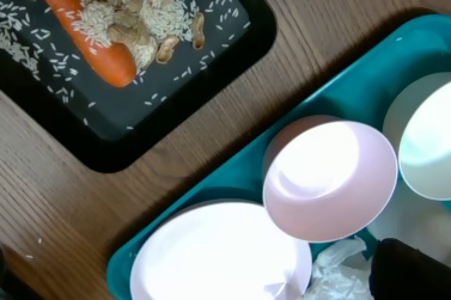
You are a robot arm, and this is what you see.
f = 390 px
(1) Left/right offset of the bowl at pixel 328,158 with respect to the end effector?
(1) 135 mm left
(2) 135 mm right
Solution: (2) 135 mm right
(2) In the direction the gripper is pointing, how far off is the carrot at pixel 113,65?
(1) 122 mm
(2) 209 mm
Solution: (2) 209 mm
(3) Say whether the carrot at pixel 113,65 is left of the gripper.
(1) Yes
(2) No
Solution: (1) Yes
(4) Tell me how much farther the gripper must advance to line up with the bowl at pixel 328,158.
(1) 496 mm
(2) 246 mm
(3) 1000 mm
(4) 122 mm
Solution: (2) 246 mm
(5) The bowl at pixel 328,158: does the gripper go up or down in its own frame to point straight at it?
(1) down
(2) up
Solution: (1) down
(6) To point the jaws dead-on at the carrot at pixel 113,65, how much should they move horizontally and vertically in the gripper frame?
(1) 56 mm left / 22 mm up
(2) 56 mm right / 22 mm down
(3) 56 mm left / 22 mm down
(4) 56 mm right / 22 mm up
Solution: (3) 56 mm left / 22 mm down
